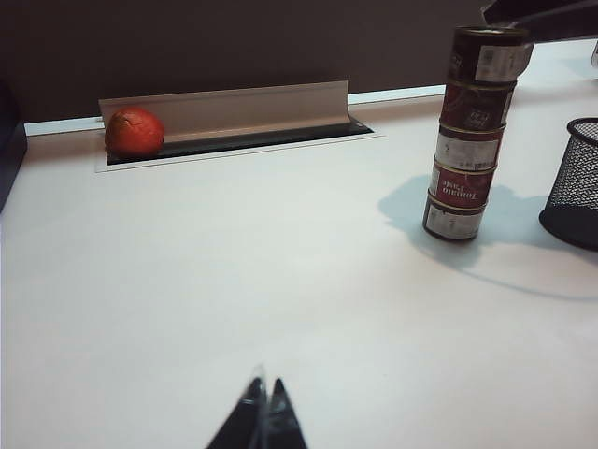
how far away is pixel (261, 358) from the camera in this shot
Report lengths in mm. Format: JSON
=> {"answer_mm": 276}
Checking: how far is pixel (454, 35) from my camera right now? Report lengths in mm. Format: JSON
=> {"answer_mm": 321}
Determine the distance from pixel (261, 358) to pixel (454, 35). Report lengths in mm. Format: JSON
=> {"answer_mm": 273}
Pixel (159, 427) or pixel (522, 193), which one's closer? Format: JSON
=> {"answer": "pixel (159, 427)"}
